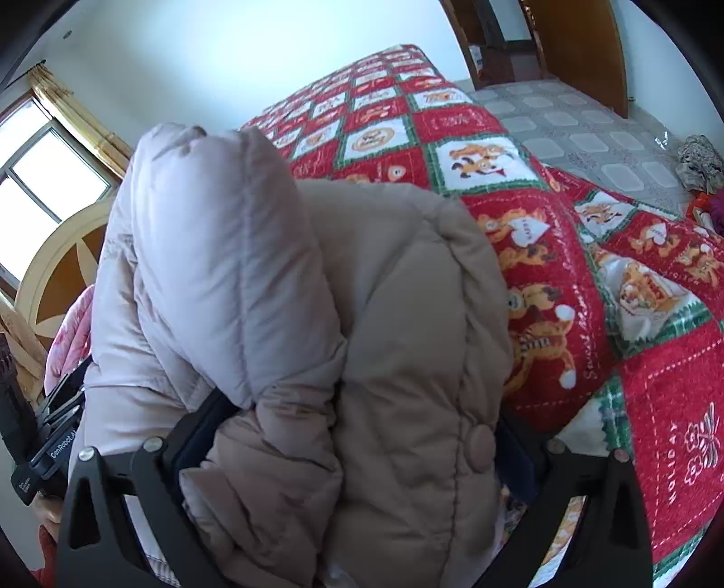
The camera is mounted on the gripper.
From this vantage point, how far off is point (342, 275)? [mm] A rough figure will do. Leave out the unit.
76
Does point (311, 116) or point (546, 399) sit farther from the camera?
point (311, 116)
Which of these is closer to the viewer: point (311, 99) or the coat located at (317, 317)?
coat located at (317, 317)
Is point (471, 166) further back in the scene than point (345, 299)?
yep
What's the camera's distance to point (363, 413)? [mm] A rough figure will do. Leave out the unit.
66
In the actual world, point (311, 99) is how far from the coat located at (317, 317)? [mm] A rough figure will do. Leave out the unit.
748
